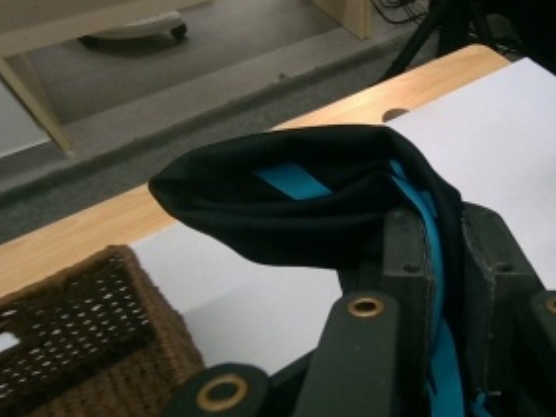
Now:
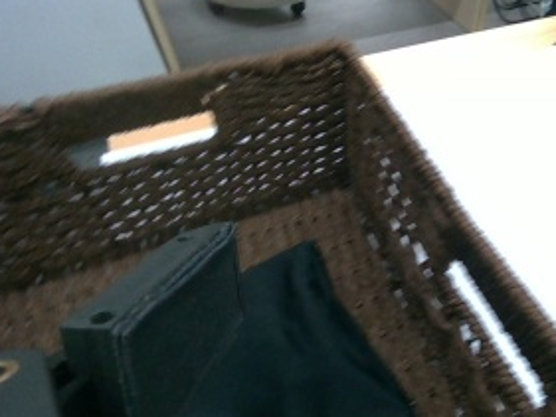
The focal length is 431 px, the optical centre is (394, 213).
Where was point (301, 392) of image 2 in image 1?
out of view
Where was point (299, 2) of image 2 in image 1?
[180, 26]
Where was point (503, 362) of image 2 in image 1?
out of view
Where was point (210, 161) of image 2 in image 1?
[23, 359]
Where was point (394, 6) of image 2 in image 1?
[281, 17]
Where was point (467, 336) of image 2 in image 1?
out of view
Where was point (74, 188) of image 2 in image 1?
out of view
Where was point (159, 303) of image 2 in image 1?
on the gripper
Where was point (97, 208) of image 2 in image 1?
out of view
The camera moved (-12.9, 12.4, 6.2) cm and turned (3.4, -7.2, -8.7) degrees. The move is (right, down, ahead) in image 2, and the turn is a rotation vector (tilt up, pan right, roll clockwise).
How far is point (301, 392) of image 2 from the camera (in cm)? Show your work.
In image 1: out of view, so can't triangulate
Depth by eye ≈ 23.2 cm
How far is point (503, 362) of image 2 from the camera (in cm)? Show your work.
In image 1: out of view, so can't triangulate
Depth by eye ≈ 19.6 cm
